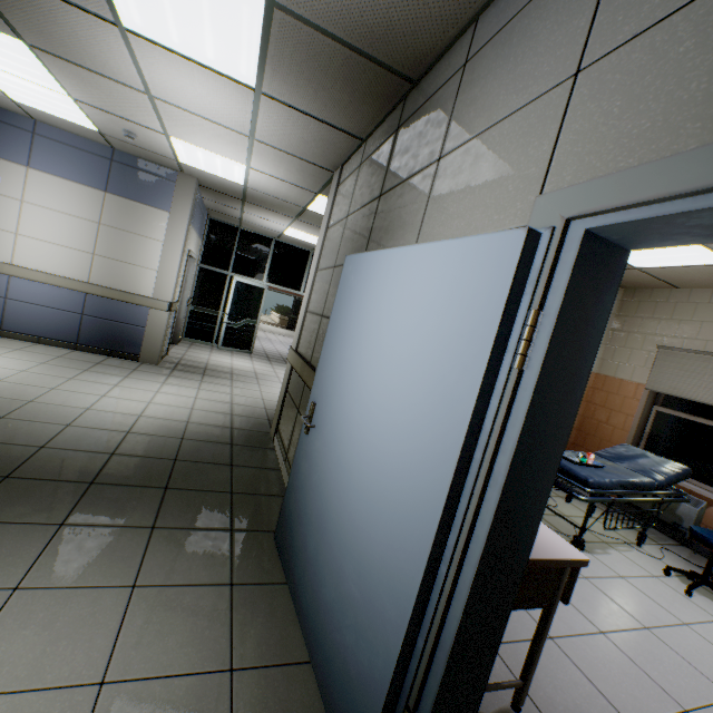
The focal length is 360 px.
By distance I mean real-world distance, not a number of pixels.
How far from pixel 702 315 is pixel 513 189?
5.40m

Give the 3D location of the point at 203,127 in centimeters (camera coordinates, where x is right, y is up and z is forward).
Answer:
(-170, 255, 396)

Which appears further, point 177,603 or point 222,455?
point 222,455

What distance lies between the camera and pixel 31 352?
521 centimetres

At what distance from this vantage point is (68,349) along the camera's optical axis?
5.86 metres

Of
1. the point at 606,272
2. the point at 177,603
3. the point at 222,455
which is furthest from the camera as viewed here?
the point at 222,455

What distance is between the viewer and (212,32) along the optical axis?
7.96 ft

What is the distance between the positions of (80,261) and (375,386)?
630cm

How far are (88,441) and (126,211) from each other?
14.1 feet

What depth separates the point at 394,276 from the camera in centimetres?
170

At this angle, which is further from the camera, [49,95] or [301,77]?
[49,95]

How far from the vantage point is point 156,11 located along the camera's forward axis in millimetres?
2367

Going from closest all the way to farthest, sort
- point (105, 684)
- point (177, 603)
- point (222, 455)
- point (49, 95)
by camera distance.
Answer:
point (105, 684) → point (177, 603) → point (222, 455) → point (49, 95)

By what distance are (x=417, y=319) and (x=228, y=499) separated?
7.61 ft

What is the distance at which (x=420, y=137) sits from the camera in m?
2.19

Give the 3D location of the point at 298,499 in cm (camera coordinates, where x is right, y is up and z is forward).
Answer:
(-37, -90, 225)

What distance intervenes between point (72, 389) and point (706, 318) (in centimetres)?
815

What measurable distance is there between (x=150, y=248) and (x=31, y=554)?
5.29m

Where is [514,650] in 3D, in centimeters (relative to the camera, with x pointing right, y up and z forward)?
(95, -176, 214)

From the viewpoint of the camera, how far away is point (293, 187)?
17.0 feet

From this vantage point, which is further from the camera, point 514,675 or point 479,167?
point 514,675

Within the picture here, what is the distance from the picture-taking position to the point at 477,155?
157 centimetres

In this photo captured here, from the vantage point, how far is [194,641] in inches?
66.5
